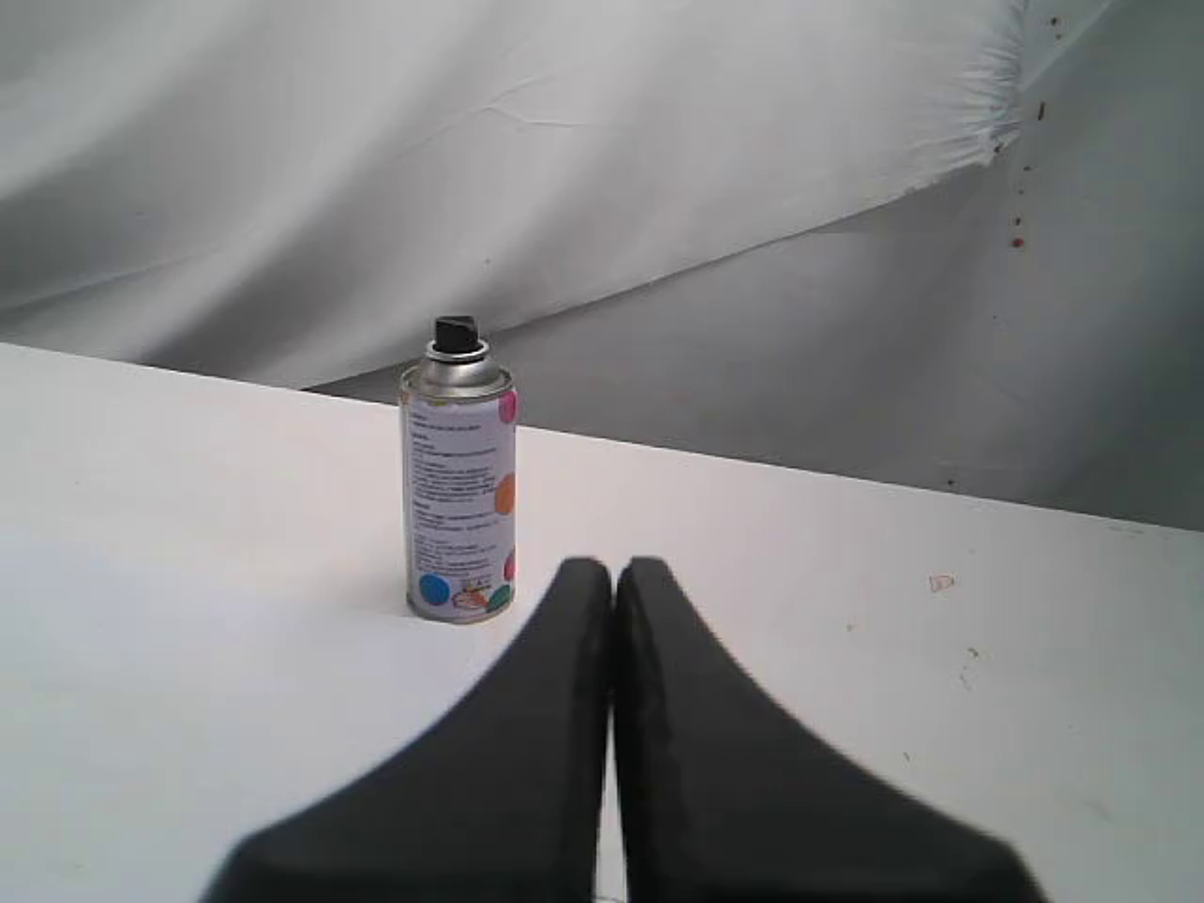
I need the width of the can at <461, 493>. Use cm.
Probably around 5.7cm.
